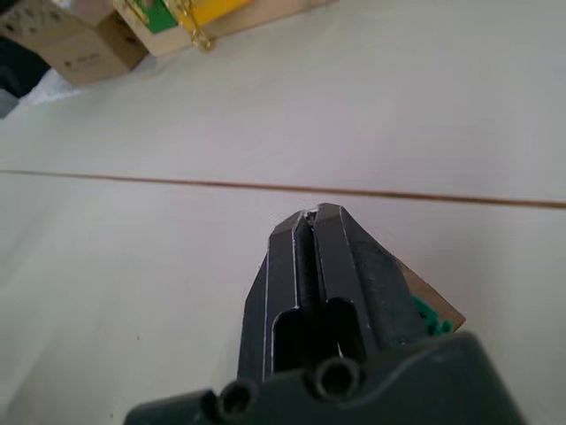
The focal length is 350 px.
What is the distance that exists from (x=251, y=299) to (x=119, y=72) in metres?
0.480

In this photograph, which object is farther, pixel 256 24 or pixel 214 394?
pixel 256 24

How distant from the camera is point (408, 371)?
50mm

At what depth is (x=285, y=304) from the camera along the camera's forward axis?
0.064m

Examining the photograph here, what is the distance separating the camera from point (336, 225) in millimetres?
78

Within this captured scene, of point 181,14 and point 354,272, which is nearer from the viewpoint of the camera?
point 354,272

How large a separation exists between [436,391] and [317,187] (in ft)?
0.448

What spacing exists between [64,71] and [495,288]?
598 millimetres

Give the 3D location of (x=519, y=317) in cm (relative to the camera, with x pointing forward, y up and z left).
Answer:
(10.7, -3.4, -7.4)

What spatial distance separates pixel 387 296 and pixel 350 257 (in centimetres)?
1.1

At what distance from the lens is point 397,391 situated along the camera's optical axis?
1.90 inches

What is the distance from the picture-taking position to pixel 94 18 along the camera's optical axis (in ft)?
1.335

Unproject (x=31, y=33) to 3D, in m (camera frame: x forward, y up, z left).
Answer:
(0.448, 0.231, 0.330)

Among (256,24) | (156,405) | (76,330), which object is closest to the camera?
(156,405)

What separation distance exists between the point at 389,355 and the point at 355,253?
0.069ft

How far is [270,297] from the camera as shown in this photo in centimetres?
6.8

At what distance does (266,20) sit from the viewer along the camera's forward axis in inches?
12.85

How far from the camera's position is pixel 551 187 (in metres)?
0.127

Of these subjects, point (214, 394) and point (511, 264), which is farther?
point (511, 264)

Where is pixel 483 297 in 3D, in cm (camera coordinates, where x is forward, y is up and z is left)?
(11.4, -2.9, -6.6)

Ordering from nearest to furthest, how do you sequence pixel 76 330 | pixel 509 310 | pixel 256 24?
pixel 509 310 < pixel 76 330 < pixel 256 24

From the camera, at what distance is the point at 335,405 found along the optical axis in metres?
0.050

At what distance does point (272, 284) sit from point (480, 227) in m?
0.097
